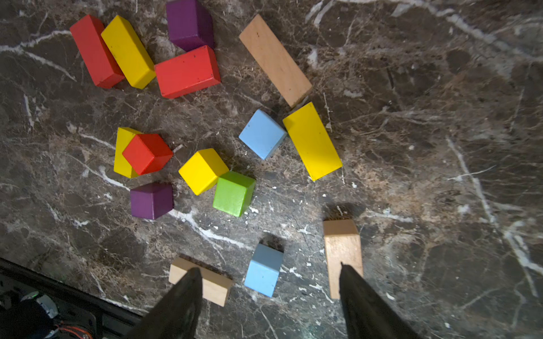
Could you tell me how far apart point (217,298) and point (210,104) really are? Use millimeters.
205 mm.
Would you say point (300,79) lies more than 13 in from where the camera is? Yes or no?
No.
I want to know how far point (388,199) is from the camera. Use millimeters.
179 mm.
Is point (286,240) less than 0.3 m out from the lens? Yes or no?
Yes.
